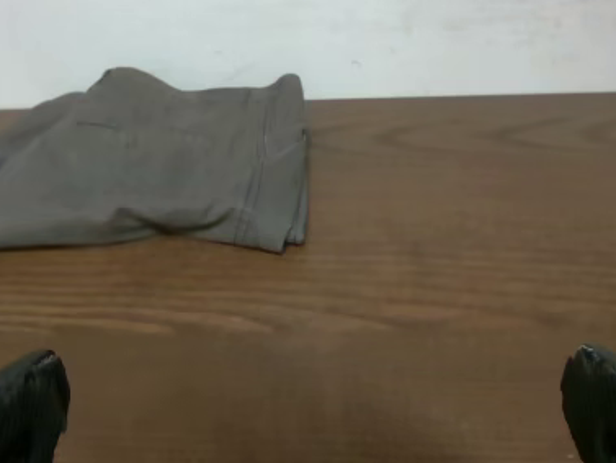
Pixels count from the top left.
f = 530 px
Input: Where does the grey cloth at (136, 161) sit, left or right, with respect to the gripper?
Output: Left.
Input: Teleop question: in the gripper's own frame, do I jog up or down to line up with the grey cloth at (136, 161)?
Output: Down.
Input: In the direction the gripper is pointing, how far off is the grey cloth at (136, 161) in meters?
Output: 0.334 metres.
